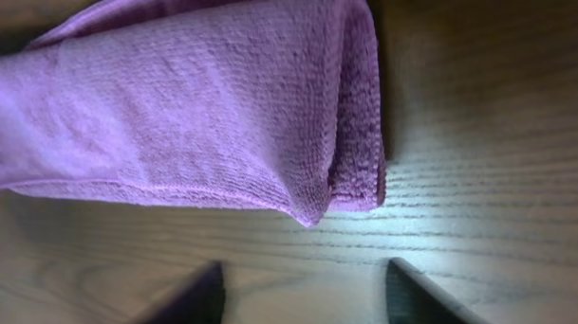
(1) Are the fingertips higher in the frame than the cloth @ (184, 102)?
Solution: no
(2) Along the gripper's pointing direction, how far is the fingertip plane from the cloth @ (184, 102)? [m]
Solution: 0.051
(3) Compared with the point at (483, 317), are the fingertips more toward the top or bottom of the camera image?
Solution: top
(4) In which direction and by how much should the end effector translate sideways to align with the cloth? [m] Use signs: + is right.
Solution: -0.047
